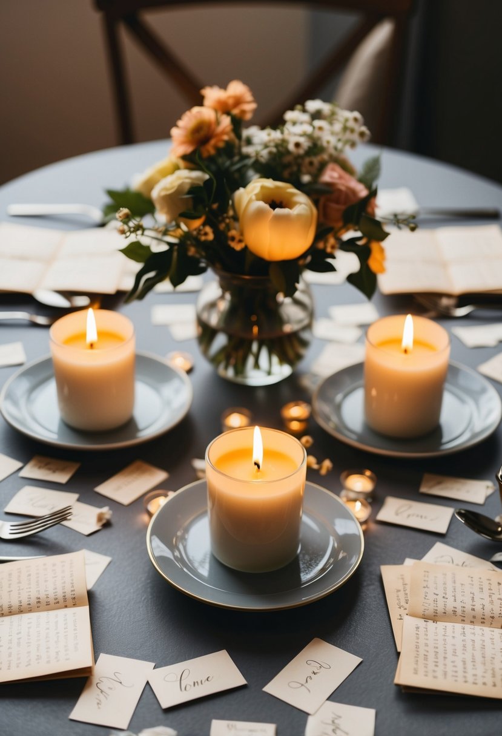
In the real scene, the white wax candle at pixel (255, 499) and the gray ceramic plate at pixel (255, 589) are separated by 7cm, point to point.
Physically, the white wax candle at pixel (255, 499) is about 11cm in length.
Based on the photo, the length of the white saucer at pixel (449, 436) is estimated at 18cm.
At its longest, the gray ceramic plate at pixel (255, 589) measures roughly 17cm.
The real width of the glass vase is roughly 11cm.
